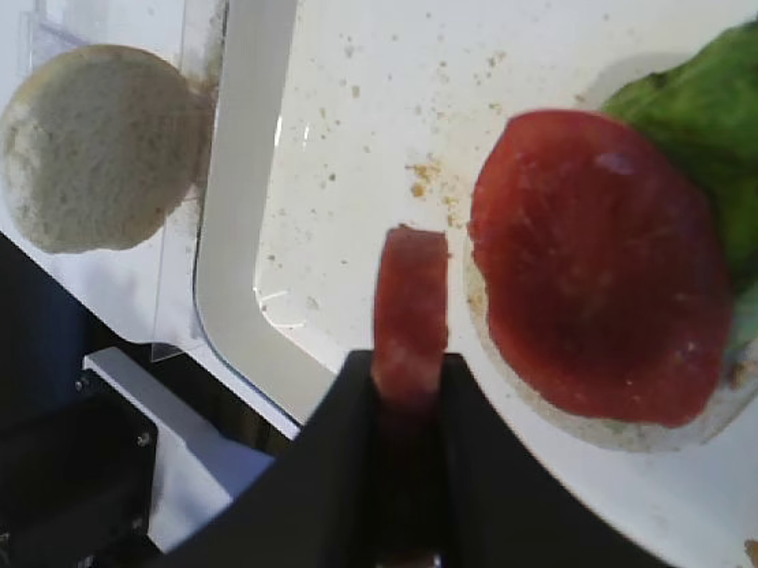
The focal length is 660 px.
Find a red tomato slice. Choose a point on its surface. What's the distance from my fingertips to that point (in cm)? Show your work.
Where the fingertips would meet: pixel (406, 404), depth ≈ 11.9 cm
Red tomato slice: pixel (600, 257), depth ≈ 15.5 cm
Forward = object depth − fingertip depth = 15.5 − 11.9 = 3.6 cm
Right of the fingertips ≈ 4.5 cm
Down from the fingertips ≈ -2.4 cm
Distance = √(forward² + right² + down²) = √(3.6² + 4.5² + (-2.4)²) = 6.2 cm
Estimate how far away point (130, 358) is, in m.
0.47
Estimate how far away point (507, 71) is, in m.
0.20
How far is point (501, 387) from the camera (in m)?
0.22
